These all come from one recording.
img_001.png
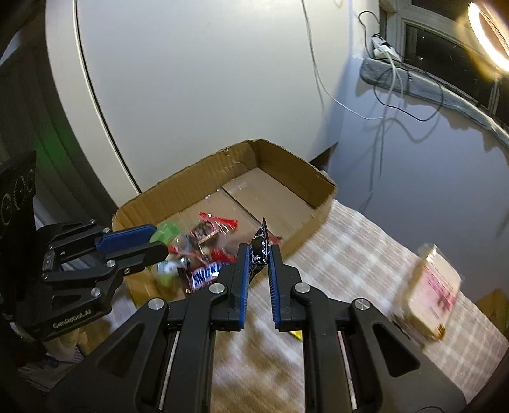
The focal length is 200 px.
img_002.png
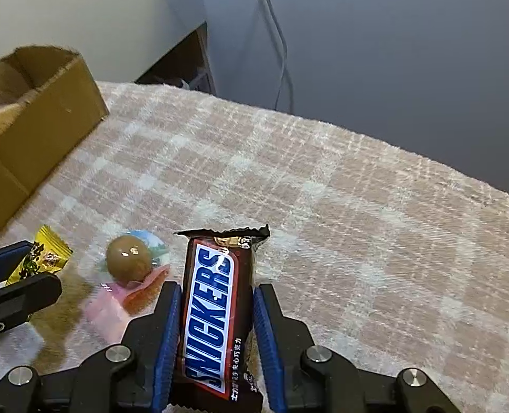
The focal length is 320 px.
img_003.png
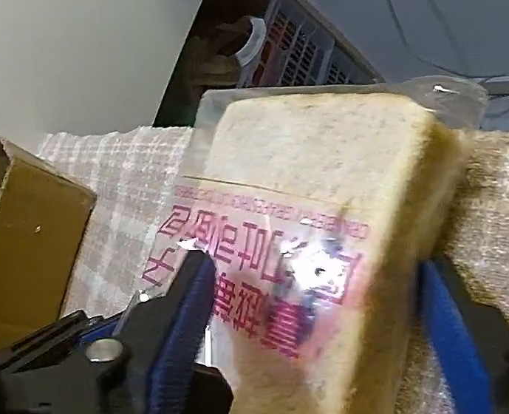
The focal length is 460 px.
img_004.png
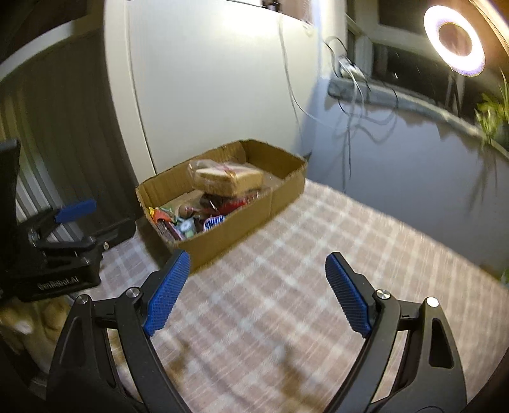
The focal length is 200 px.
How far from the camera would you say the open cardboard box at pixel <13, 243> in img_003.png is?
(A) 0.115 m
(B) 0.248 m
B
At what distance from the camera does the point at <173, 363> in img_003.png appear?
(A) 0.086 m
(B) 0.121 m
A
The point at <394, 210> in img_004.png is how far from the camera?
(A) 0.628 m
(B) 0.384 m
A
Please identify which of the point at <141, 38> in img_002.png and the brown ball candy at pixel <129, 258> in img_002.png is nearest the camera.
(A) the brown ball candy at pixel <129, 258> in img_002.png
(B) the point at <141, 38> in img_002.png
A
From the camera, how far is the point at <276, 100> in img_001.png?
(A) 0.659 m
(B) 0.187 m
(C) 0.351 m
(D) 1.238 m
C
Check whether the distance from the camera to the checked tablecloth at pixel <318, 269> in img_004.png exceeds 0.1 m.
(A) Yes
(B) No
A
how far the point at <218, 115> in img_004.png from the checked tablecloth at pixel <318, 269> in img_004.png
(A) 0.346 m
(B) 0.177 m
A
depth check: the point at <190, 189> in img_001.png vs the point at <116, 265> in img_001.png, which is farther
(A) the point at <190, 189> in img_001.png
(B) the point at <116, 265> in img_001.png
A
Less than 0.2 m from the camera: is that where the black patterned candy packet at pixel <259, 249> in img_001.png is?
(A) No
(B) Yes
B
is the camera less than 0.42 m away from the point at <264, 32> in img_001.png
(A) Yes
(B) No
A
